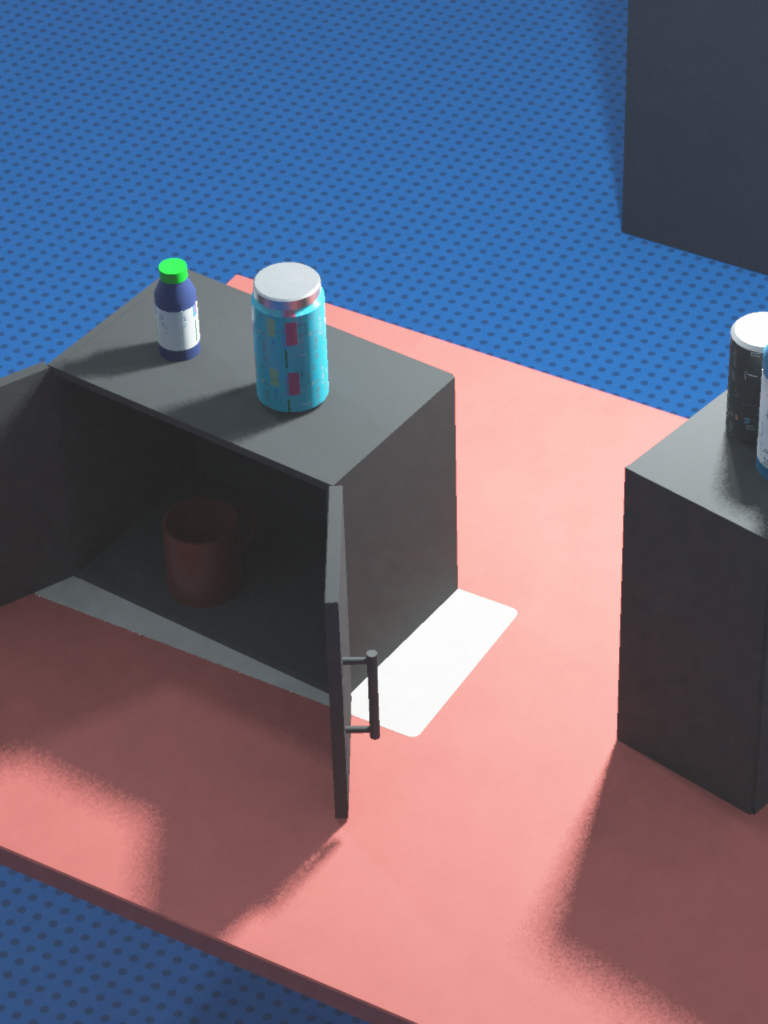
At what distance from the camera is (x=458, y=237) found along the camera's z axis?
17.055 ft

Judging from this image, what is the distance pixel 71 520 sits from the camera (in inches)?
136.35

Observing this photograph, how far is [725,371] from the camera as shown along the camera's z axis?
488.3 centimetres

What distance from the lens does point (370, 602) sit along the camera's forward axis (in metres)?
3.32

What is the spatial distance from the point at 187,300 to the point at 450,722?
1.768ft

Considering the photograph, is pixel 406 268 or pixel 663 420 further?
pixel 406 268

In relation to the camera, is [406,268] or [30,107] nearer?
[406,268]

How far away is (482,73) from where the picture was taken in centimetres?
561.1

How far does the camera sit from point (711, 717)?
315.5 centimetres

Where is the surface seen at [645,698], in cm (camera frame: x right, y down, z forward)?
(27.6, 19.7, 321.6)

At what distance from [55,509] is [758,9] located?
71.97 inches

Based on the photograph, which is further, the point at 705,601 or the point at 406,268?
the point at 406,268

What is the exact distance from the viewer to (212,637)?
3426 millimetres

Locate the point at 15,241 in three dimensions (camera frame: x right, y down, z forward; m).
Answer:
(-0.632, -0.464, 5.224)

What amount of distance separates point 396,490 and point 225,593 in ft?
0.94

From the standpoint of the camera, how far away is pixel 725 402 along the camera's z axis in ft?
10.27

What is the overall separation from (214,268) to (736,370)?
2228mm
